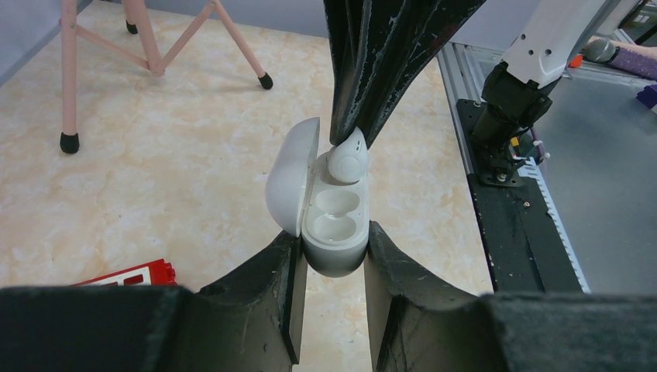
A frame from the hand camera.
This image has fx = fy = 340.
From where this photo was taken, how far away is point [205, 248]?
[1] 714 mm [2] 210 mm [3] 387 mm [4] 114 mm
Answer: 3
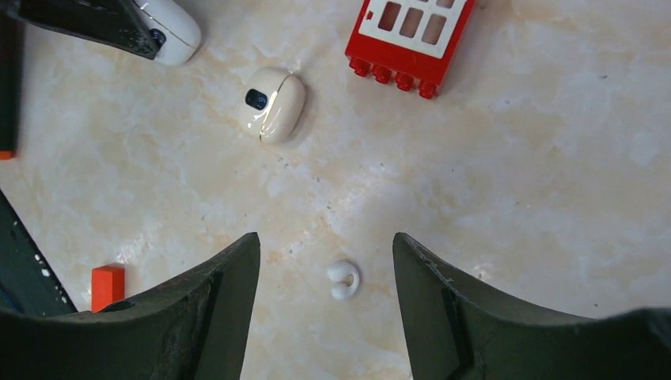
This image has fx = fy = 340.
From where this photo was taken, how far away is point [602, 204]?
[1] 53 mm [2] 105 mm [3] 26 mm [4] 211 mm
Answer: 4
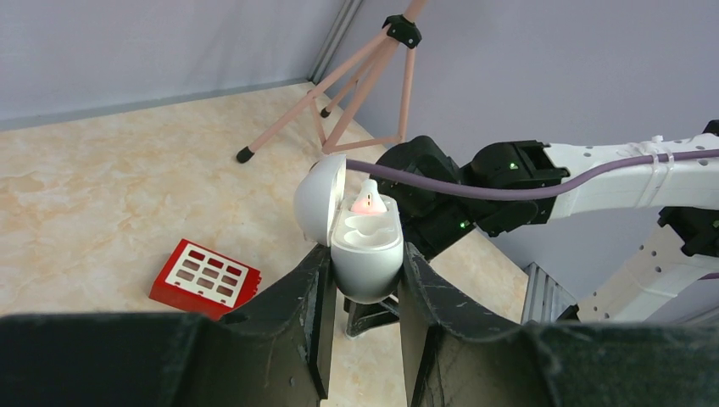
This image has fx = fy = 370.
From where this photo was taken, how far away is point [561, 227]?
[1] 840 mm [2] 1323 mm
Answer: 1
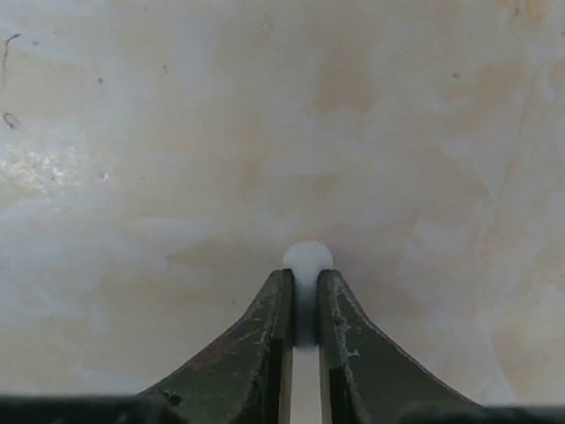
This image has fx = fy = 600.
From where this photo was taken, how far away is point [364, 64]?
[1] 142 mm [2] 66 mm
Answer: 1
